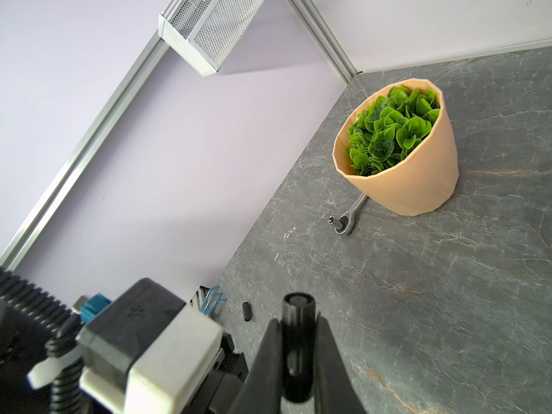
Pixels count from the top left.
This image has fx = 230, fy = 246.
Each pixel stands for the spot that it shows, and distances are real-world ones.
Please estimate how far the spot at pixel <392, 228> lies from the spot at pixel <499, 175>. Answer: I'd say 13.8 cm.
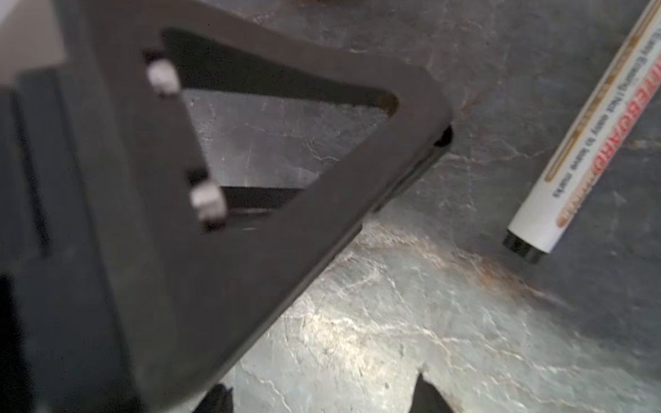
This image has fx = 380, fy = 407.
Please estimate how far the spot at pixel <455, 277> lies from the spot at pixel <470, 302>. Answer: I'd say 1.0 cm.
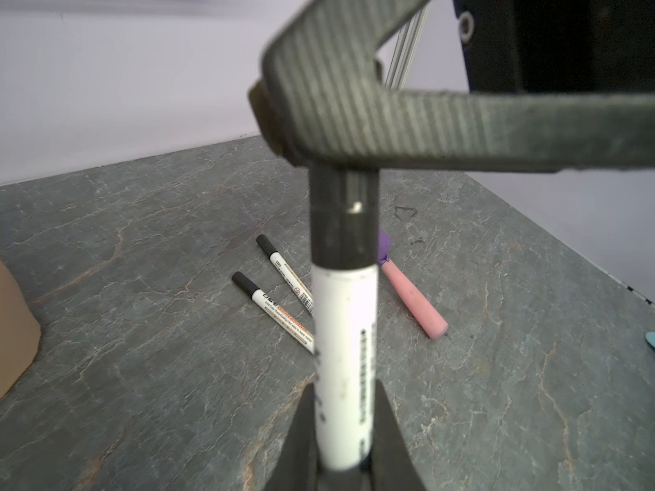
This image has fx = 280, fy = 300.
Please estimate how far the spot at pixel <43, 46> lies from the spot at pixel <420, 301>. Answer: I'd say 52.5 cm.
